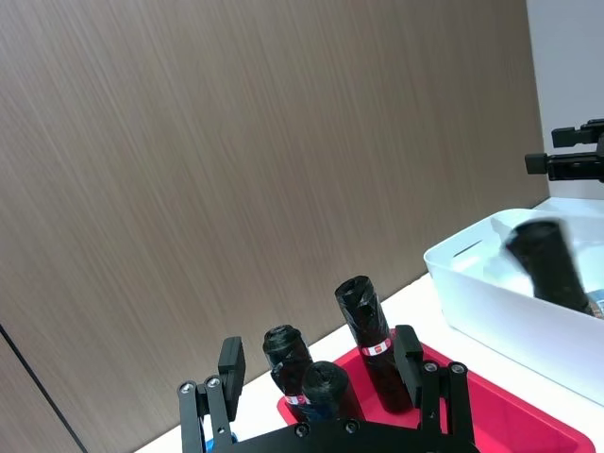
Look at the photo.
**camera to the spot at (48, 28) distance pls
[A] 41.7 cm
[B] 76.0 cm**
[A] 41.7 cm

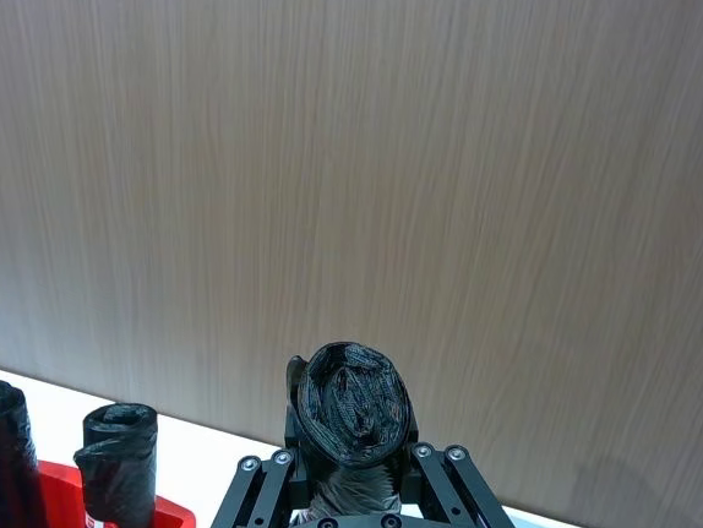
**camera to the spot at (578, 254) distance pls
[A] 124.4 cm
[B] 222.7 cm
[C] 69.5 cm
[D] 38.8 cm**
[D] 38.8 cm

